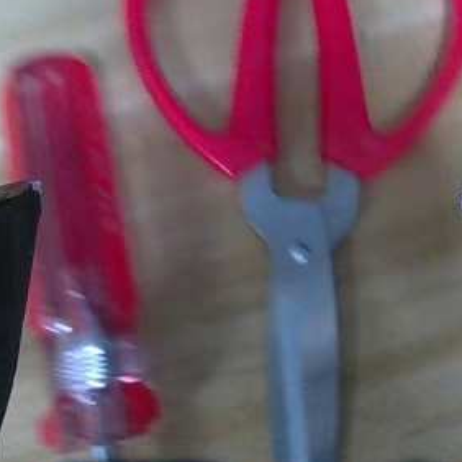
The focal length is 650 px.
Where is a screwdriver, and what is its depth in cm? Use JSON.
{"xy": [69, 226], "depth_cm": 13.6}
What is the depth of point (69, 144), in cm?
14.4
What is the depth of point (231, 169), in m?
0.149
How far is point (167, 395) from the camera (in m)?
0.135
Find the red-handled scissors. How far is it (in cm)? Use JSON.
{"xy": [339, 63], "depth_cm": 15.6}
